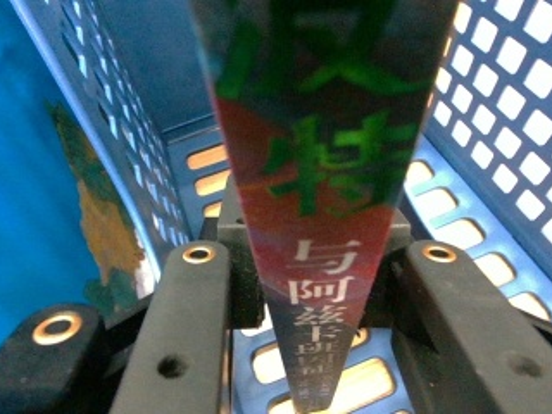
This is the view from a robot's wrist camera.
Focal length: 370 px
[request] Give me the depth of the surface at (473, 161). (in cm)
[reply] 20.6 cm.
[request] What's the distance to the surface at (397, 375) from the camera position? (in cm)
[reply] 17.0 cm.
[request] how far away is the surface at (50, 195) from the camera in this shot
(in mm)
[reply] 142 mm.
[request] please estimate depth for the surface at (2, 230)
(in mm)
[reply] 113 mm.
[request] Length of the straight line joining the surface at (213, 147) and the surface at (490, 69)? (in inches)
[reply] 6.6 in.
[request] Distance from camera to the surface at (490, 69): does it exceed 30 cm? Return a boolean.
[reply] False
